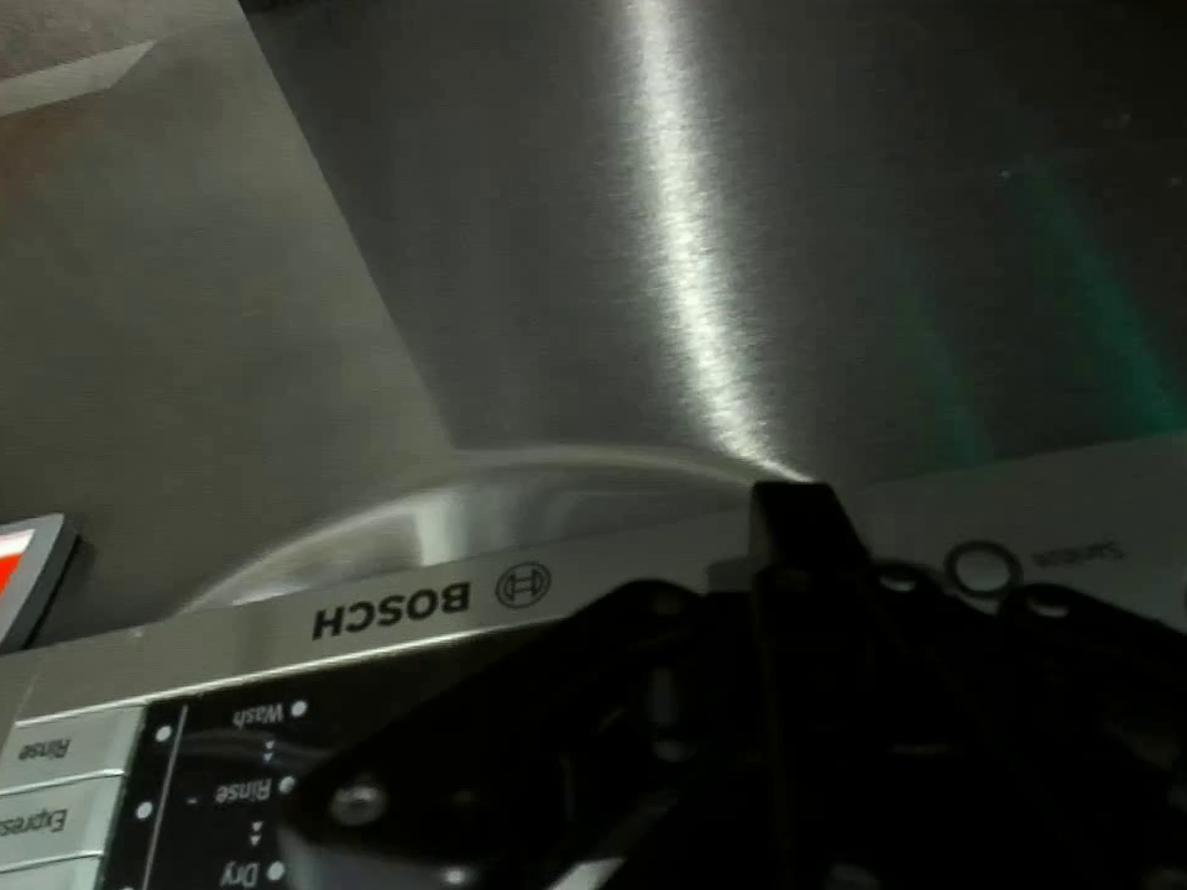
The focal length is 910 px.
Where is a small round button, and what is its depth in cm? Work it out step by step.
Pixel: (983, 566)
Edge pixels: (946, 569), (1019, 569)
Span in pixels = 1019 - 946 = 73 px
Real span ≈ 1.3 cm
Distance from the camera = focal length * real span / span in pixels = 910 * 1.3 / 73 = 16.2 cm
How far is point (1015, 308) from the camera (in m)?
0.245
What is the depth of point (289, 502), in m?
0.250
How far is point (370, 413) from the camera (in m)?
0.274
